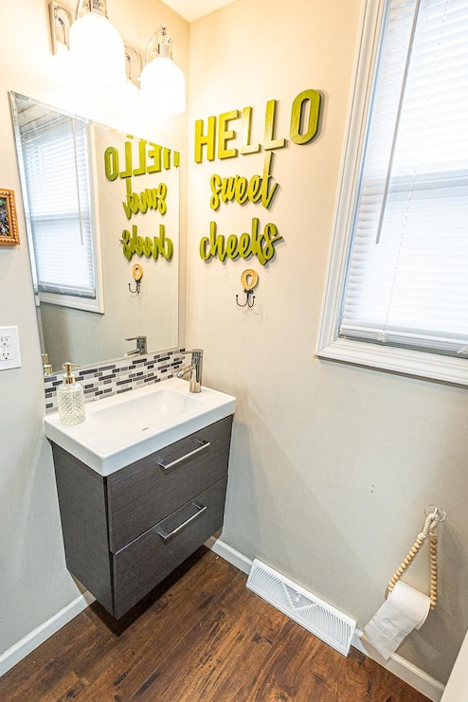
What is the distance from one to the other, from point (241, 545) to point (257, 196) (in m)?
1.61

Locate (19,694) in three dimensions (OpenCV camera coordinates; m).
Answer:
(-0.76, 1.22, 1.07)

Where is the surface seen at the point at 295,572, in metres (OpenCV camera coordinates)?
(0.27, 1.01, 1.49)

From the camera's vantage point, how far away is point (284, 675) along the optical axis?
123cm

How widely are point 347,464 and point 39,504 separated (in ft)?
3.81

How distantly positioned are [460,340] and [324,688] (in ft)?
4.37

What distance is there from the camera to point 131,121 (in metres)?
1.27

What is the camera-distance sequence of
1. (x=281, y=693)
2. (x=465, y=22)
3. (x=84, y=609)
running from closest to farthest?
(x=465, y=22) < (x=281, y=693) < (x=84, y=609)

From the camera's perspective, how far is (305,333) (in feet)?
4.32

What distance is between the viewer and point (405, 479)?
1.17 meters

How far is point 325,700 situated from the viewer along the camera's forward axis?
116 cm

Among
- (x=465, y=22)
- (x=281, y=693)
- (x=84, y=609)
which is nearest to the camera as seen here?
(x=465, y=22)

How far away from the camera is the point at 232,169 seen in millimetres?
1388

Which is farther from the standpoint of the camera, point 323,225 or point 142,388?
point 142,388

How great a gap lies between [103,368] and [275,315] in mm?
728

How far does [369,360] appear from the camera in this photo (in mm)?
1178

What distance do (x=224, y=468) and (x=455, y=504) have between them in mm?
862

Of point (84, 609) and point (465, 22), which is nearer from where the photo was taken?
point (465, 22)

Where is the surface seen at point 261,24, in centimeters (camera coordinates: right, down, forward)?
(9, -114, 126)

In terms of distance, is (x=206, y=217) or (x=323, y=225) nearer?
(x=323, y=225)

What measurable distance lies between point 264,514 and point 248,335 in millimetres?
838

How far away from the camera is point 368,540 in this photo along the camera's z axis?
1.27 m

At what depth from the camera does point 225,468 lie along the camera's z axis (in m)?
1.54
